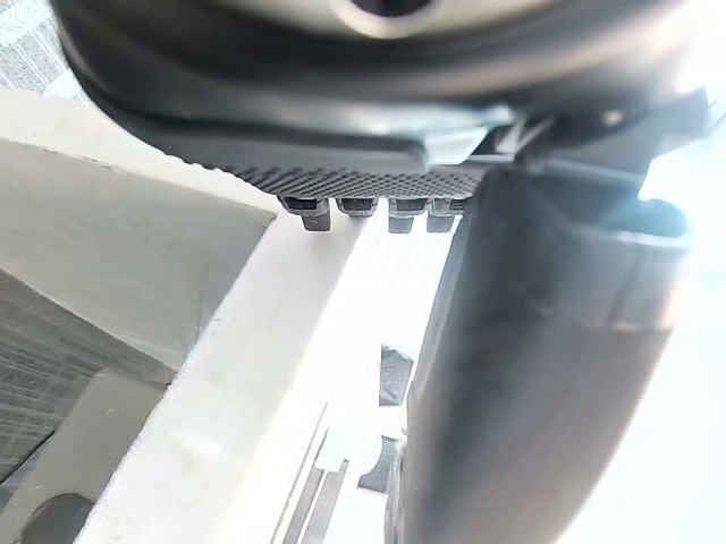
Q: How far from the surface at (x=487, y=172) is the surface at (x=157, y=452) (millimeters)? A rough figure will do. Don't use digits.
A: one hundred forty-seven millimetres
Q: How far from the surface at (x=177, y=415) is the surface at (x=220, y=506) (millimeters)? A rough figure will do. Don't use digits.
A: thirty-eight millimetres
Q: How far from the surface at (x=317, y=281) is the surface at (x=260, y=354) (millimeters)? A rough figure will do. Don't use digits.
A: forty-one millimetres
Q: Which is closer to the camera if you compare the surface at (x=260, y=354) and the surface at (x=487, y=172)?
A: the surface at (x=487, y=172)
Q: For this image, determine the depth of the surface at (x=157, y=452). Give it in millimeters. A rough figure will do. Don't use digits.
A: one hundred twenty-six millimetres
